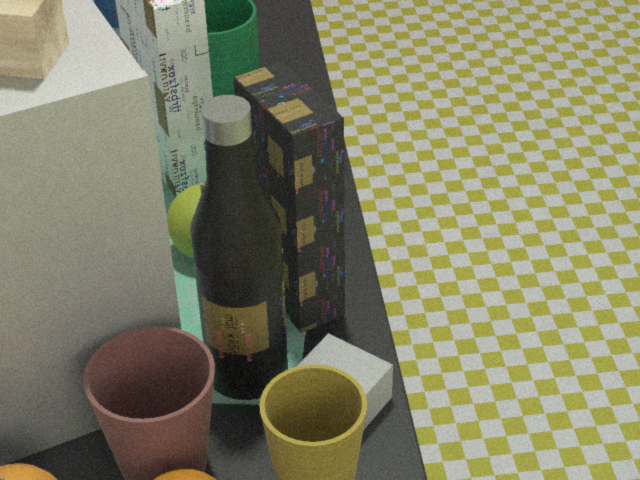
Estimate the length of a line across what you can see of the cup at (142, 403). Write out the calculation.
Actual size ≈ 7.5 cm
Edge pixels: (90, 403), (211, 403)
Apparent size = 211 − 90 = 121 px
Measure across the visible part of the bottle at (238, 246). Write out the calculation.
Actual size ≈ 5.8 cm
Edge pixels: (192, 250), (281, 244)
Apparent size = √((281 − 192)² + (250 − 244)²) = 89 px
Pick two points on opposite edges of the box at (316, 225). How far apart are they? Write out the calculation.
Actual size ≈ 20.1 cm
Edge pixels: (278, 62), (338, 316)
Apparent size = √((338 − 278)² + (316 − 62)²) = 261 px
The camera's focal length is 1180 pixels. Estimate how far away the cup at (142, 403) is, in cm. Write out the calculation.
Depth = focal length × actual size ÷ apparent size = 1180 × 7.5 ÷ 121 = 73.1 cm
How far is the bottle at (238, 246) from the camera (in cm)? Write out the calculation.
Depth = focal length × actual size ÷ apparent size = 1180 × 5.8 ÷ 89 = 76.9 cm
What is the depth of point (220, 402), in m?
0.843
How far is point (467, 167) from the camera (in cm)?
222.7
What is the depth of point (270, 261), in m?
0.772
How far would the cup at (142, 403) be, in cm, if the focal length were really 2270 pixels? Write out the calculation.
Depth = focal length × actual size ÷ apparent size = 2270 × 7.5 ÷ 121 = 140.7 cm
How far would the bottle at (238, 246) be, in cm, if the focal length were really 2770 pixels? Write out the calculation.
Depth = focal length × actual size ÷ apparent size = 2770 × 5.8 ÷ 89 = 180.5 cm
